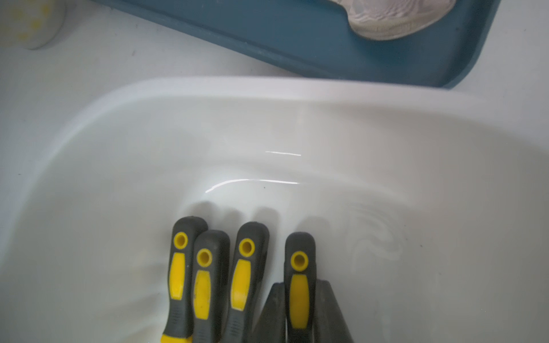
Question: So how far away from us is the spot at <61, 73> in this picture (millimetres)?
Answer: Around 154 millimetres.

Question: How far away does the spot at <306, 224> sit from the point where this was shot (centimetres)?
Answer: Roughly 10.8 centimetres.

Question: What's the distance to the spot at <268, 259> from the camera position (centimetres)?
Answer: Close to 10.9 centimetres.

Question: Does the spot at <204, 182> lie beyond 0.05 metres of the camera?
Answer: Yes

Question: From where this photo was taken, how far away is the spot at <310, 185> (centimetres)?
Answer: I'd estimate 10.8 centimetres.

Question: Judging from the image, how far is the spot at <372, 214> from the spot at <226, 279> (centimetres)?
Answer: Around 8.7 centimetres, point to point.

